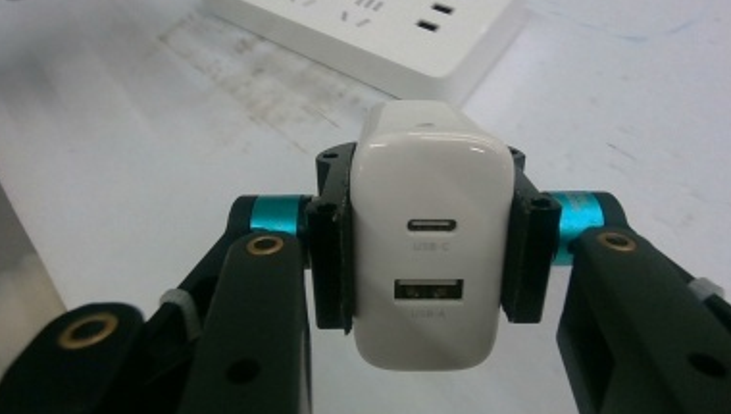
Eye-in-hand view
Prompt: Which one is more distant from the lens: the point at (701, 170) or the white charger near (431, 237)?
Response: the point at (701, 170)

Prompt: Please report the distance between the lens and the point at (514, 89).
Response: 217 millimetres

Prompt: I want to know how far the point at (451, 401) is from the camera.
Response: 159 millimetres

Prompt: How far into the scene is the point at (383, 232), counting from the camera?
Response: 90 millimetres

Prompt: What is the depth value of the point at (299, 270)?
Response: 70 millimetres

